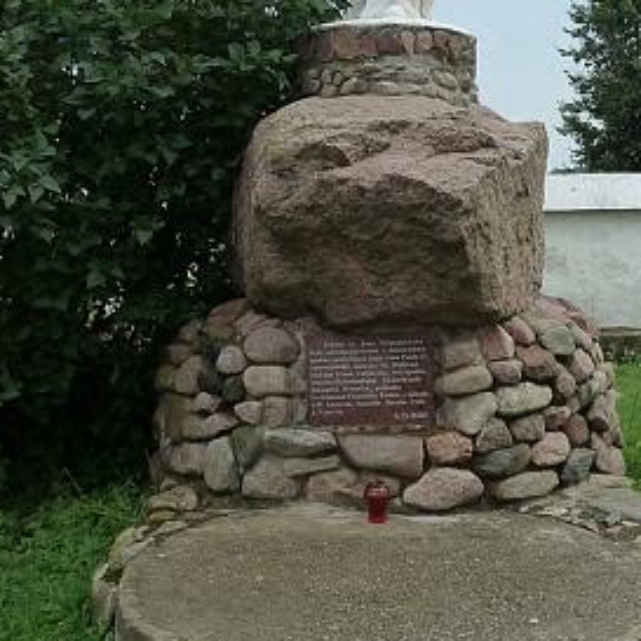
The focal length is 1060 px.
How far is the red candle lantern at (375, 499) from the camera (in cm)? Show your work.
Edges: (377, 480), (377, 524)
Physical size ≈ 15.0 cm
Apparent size = 524 - 480 = 44 px
Depth = focal length × physical size / apparent size = 1060 × 15.0 / 44 = 361.4 cm
